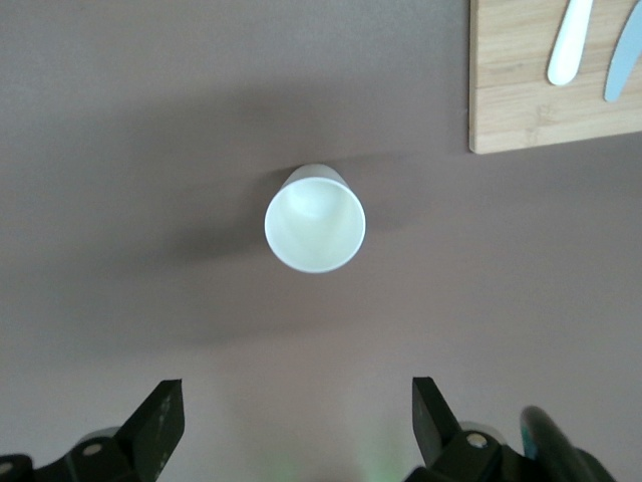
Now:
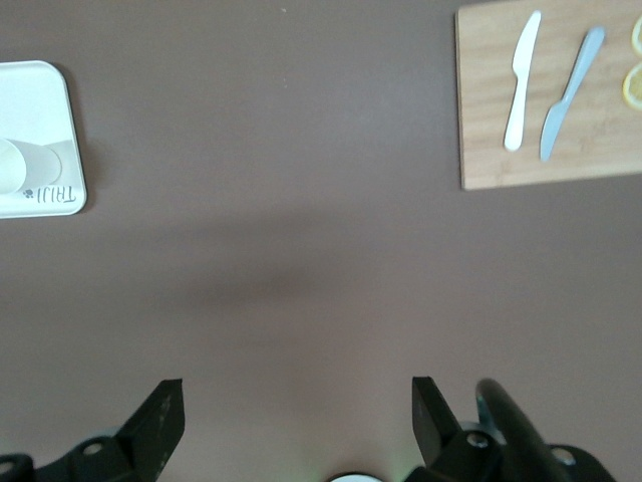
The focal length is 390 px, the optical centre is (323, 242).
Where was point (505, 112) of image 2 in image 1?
[554, 13]
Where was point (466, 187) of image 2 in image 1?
[478, 150]
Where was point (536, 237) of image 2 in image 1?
[575, 219]
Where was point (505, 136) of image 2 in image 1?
[549, 60]
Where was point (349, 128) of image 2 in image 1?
[279, 52]
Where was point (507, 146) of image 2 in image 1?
[551, 77]
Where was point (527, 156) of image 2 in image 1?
[583, 94]
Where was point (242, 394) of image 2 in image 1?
hidden
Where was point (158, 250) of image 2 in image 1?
[3, 265]
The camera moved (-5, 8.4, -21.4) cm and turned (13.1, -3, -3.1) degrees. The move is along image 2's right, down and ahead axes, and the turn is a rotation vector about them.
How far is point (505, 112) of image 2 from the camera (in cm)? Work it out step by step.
Match in image 1: (554, 13)
Lens distortion: small
Without the rotation = (554, 13) rotated by (-13.1, 3, 3.1) degrees = (568, 127)
Disparity in x = 568 - 505 = 63 px
Pixels from centre = 568 - 323 = 245 px
Depth = (focal length * move right - pixels from centre * move ahead) / disparity = (390 * (-5) - 245 * (-21.4)) / 63 = (-1950 - (-5243)) / 63 = 3293 / 63 = 52.3 cm
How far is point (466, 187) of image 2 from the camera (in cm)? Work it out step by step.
Match in image 1: (478, 150)
Lens distortion: small
Without the rotation = (478, 150) rotated by (-13.1, 3, 3.1) degrees = (500, 249)
Disparity in y = 249 - 187 = 62 px
Pixels from centre = 249 - 242 = 7 px
Depth = (focal length * move down - pixels from centre * move ahead) / disparity = (390 * 8.4 - 7 * (-21.4)) / 62 = (3276 - (-149.8)) / 62 = 3425.8 / 62 = 55.3 cm
